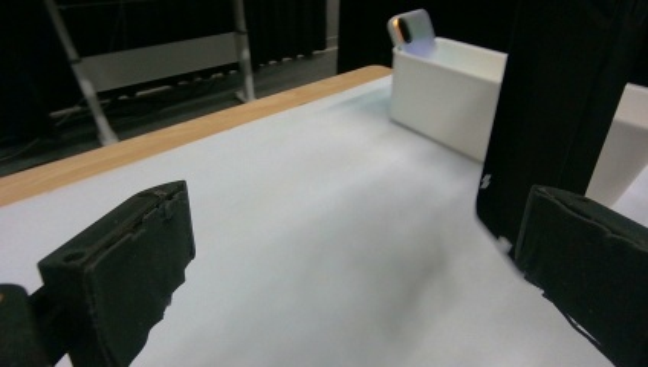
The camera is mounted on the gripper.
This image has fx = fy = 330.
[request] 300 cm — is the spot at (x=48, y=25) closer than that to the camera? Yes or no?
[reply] yes
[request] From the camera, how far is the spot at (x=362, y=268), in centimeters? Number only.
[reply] 26
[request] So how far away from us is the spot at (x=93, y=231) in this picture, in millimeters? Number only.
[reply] 64
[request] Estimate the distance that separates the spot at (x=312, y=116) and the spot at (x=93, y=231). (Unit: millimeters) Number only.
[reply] 417
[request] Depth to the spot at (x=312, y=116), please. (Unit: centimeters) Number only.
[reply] 47
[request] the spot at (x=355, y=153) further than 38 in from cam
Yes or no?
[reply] no
